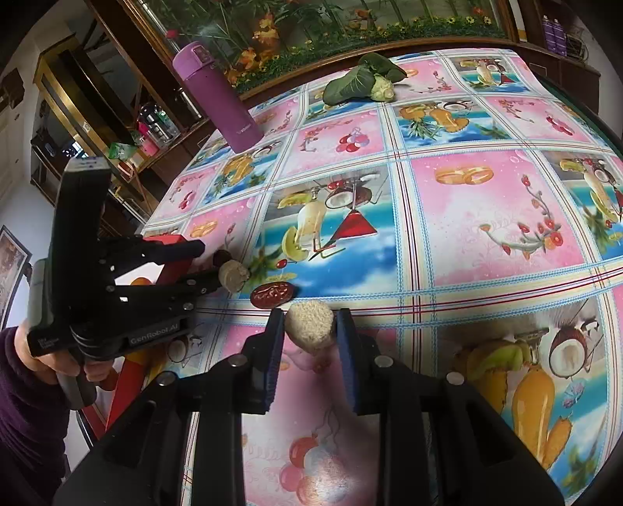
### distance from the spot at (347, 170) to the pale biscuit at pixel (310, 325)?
Looks like 161 millimetres.

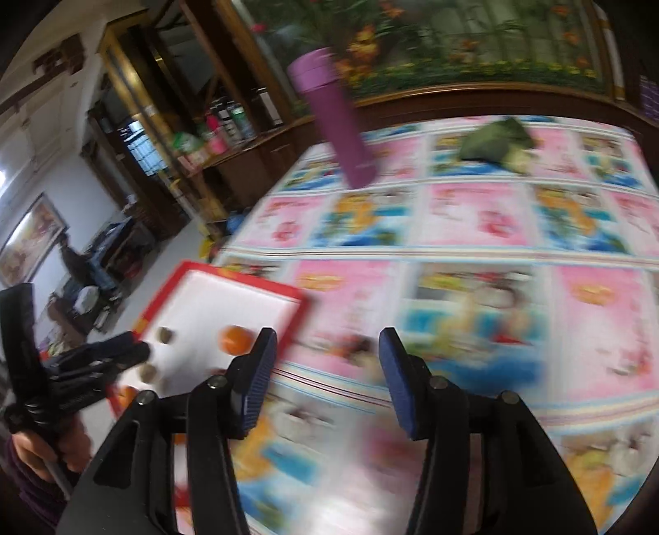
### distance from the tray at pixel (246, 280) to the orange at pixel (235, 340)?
Looks like 86 millimetres.

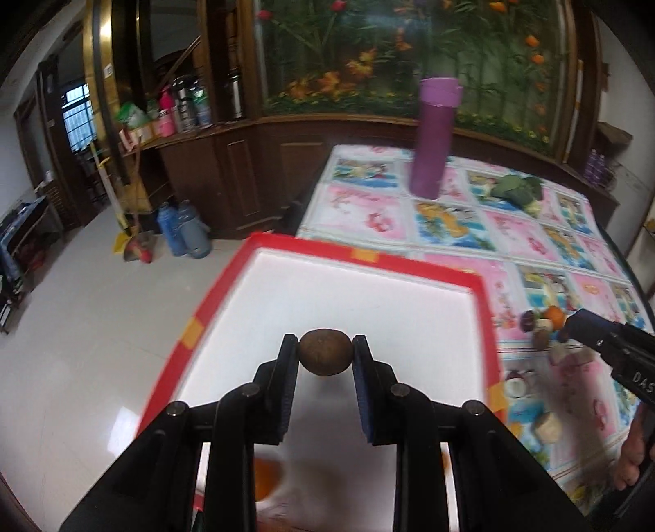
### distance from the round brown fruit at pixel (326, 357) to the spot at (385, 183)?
Looks like 415 millimetres.

